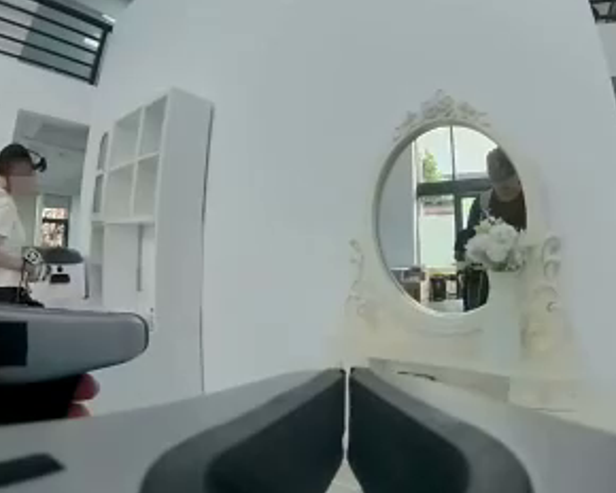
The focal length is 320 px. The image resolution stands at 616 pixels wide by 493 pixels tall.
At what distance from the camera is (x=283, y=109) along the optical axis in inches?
47.25

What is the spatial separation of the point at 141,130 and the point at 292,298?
114.2 cm

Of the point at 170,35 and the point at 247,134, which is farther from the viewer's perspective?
the point at 170,35

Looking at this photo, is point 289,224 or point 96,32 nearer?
point 289,224

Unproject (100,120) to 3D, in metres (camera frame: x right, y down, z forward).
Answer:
(-1.813, -1.038, 2.446)

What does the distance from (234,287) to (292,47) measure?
3.384 feet

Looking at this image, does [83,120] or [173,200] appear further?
[83,120]

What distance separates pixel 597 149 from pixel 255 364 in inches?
53.39

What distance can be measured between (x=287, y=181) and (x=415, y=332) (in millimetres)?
690

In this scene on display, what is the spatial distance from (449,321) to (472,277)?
0.451 feet

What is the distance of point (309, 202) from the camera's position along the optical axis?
111.2 cm

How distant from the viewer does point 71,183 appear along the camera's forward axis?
3304mm

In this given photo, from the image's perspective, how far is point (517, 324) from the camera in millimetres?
644

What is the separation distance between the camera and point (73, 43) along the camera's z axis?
106.71 inches

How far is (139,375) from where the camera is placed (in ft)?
4.297

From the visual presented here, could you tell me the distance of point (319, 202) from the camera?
108.3 centimetres

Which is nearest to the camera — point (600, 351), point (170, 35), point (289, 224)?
point (600, 351)

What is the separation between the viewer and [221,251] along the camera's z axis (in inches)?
55.44

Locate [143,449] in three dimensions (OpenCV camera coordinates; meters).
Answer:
(-0.038, 0.046, 0.065)

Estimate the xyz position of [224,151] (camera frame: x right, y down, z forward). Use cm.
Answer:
(-39.0, -42.5, 142.2)

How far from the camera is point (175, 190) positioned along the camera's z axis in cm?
140.4

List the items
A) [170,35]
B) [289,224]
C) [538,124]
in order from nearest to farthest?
1. [538,124]
2. [289,224]
3. [170,35]

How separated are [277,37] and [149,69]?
1239 mm
